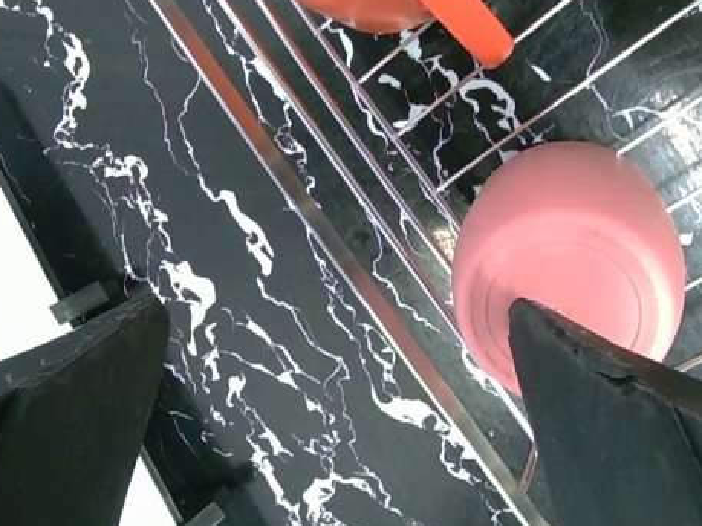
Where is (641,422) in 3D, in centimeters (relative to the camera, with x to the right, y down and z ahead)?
(4.2, 2.3, 8.7)

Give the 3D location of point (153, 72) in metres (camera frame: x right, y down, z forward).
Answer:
(-0.109, -0.105, 0.323)

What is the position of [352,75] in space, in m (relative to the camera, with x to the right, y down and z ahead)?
(0.001, -0.092, 0.287)

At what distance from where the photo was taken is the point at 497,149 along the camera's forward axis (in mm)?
273

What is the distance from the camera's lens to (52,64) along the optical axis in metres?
0.344

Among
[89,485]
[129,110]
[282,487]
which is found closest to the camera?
[89,485]

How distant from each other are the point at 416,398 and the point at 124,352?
21.8 centimetres

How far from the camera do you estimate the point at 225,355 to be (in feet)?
1.151

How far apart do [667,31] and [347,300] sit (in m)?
0.191

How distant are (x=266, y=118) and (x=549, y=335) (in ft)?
0.727

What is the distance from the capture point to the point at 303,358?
334 mm

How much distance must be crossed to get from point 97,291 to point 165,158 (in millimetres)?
88

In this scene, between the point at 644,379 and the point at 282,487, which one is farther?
the point at 282,487

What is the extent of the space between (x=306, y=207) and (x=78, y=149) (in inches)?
5.95

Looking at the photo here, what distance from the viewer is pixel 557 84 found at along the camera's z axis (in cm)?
25.8

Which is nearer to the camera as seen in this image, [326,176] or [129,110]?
[326,176]

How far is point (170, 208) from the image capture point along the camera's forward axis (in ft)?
1.116

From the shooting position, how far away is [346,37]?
28.4 centimetres

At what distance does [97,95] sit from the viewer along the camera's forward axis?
13.36 inches

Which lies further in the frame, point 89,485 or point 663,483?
point 89,485

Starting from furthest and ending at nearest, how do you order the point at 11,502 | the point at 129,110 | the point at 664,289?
1. the point at 129,110
2. the point at 664,289
3. the point at 11,502

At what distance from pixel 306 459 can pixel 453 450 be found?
0.087 meters

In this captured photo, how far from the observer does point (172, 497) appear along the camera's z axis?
372 millimetres
